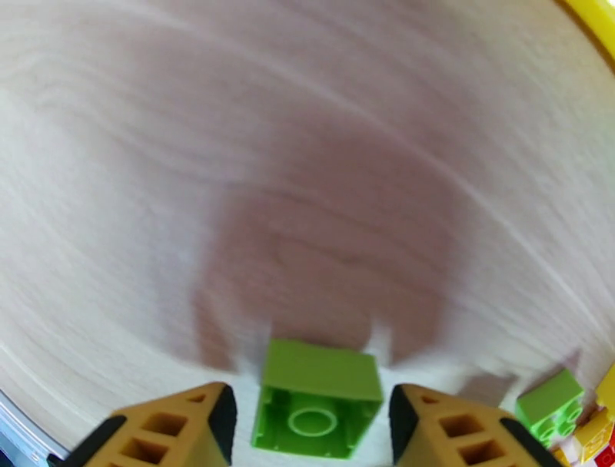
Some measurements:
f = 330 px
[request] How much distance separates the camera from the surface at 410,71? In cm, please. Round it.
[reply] 7 centimeters
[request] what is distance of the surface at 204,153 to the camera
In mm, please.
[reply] 77 millimeters
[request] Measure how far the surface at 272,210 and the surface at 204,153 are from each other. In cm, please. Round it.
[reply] 2 centimeters
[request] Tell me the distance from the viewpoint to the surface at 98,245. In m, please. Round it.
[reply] 0.09 meters
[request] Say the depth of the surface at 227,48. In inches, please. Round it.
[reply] 3 inches
